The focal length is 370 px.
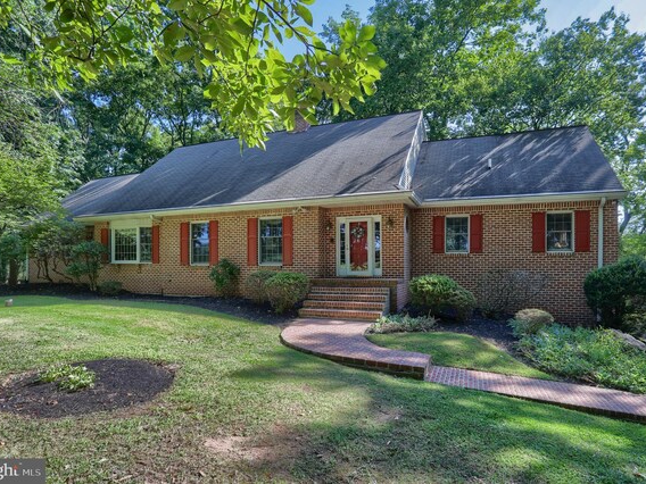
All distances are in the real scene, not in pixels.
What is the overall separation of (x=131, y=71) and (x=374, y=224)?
794 inches

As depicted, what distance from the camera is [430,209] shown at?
11248 millimetres

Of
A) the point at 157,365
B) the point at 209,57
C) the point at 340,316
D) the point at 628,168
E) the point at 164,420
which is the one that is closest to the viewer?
the point at 209,57

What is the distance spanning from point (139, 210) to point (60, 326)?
7221 millimetres

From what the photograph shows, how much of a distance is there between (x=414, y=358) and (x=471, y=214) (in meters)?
6.54

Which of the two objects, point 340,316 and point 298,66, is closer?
point 298,66

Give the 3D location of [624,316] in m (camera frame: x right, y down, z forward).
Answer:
(7.09, 1.75, 8.40)

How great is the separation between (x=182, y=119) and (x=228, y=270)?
65.2 ft

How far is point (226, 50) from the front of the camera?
228 centimetres

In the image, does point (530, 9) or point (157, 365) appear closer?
point (157, 365)

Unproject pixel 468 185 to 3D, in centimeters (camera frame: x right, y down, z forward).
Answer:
(451, -175, 1123)

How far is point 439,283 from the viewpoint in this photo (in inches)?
343

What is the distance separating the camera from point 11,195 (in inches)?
446

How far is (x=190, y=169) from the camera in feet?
49.6

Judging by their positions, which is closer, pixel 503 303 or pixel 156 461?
pixel 156 461

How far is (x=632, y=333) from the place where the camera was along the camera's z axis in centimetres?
831

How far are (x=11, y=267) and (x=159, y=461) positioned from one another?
1864 cm

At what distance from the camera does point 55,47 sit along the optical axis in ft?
9.14

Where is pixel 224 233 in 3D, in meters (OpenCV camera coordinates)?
(-3.20, -0.28, 11.99)

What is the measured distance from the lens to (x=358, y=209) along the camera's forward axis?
34.6 feet

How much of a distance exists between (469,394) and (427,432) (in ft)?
5.27

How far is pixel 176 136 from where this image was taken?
2869 cm

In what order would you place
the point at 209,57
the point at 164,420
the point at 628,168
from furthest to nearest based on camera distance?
the point at 628,168, the point at 164,420, the point at 209,57
